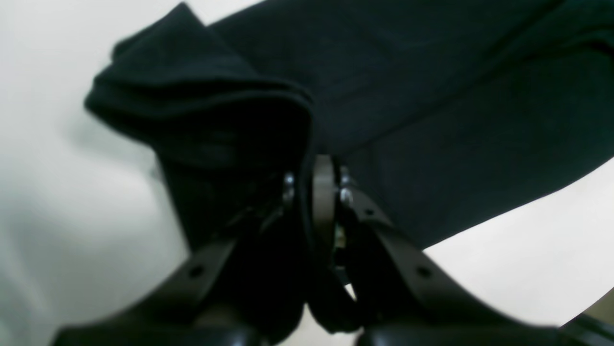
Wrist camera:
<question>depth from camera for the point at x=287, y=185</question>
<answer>I'd say 9.9 cm.</answer>
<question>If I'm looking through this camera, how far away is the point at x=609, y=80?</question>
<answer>Roughly 17.9 cm from the viewpoint.</answer>
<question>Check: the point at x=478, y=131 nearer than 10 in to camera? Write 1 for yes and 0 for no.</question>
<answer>1</answer>
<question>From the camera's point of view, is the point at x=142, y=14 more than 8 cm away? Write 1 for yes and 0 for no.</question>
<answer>1</answer>
